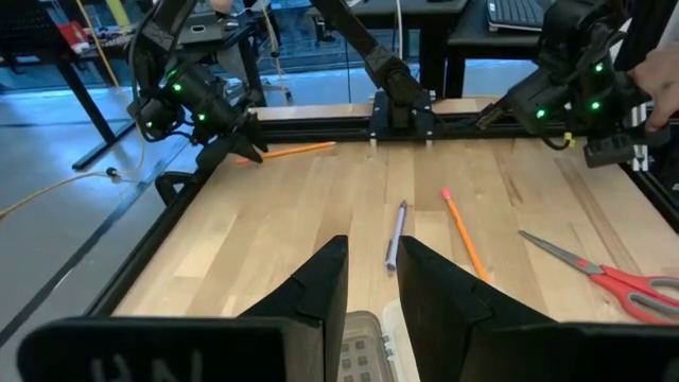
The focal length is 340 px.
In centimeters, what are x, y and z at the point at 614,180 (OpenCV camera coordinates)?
(42.7, -2.1, 53.3)

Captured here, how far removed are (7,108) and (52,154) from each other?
1870 millimetres

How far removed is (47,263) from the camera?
1.853 metres

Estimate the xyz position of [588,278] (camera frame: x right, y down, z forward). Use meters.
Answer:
(0.291, 0.100, 0.403)

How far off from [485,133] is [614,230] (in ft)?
0.903

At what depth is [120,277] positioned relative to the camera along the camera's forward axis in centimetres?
46.6

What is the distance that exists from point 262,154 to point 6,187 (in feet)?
9.780

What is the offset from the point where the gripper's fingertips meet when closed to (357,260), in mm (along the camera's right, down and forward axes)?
(9, 70, 355)

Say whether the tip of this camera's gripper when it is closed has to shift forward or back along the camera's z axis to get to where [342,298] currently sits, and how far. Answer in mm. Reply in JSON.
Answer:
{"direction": "back", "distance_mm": 28}

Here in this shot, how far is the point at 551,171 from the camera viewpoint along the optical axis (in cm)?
56.5

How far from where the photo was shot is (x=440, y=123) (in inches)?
26.76

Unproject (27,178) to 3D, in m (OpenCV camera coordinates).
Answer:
(-2.427, -0.122, 2.613)

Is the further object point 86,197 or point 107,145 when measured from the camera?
point 107,145

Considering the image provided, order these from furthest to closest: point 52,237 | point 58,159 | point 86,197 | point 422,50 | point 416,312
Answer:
point 58,159, point 86,197, point 52,237, point 422,50, point 416,312

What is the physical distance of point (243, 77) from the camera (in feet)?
7.743

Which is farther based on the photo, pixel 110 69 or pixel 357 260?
pixel 110 69

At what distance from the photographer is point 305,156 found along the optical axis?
0.691 meters

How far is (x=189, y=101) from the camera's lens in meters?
0.568

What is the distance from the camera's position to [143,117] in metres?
0.557

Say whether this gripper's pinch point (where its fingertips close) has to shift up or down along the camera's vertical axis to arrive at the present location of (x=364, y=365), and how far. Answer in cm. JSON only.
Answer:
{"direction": "down", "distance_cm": 15.2}

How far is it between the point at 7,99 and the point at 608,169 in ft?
19.718

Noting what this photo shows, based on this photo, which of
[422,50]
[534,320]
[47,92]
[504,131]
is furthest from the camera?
[47,92]

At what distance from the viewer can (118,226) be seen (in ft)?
6.663

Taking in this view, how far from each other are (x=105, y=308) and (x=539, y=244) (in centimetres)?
56.5

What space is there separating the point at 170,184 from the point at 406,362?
20.01 inches

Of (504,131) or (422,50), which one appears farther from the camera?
(422,50)

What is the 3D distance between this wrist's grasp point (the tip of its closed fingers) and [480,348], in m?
0.057
